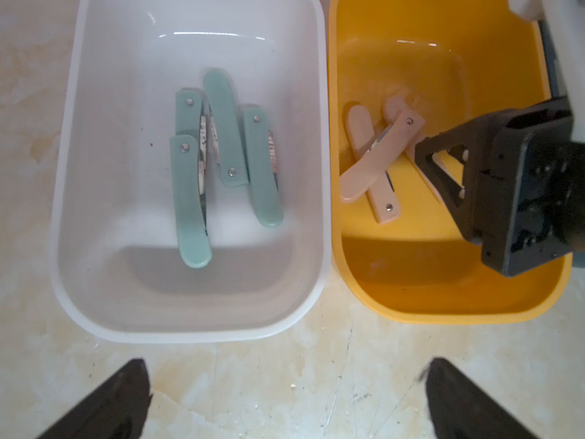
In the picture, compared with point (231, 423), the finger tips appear higher.
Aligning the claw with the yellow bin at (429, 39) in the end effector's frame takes 13.9 centimetres to the right and 9.9 centimetres up.
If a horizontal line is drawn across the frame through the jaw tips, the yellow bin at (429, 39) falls above it.
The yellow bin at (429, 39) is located 30.4 centimetres from the end effector's fingertips.
